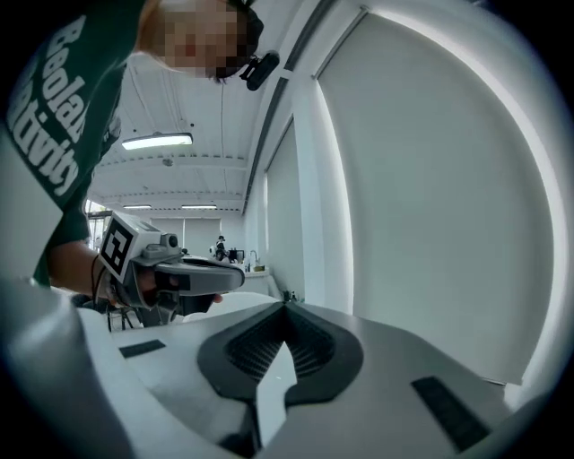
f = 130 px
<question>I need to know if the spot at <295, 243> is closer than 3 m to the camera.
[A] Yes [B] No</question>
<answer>[A] Yes</answer>
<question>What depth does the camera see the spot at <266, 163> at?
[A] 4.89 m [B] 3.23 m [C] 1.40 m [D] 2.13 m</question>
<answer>[D] 2.13 m</answer>
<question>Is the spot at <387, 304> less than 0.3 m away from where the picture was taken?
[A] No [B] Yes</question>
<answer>[A] No</answer>
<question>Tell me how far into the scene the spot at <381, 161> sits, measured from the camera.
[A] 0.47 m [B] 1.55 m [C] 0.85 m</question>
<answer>[A] 0.47 m</answer>
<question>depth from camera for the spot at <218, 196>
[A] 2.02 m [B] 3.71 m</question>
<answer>[B] 3.71 m</answer>
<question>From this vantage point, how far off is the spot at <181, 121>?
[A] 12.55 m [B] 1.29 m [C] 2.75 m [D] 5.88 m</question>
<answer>[B] 1.29 m</answer>
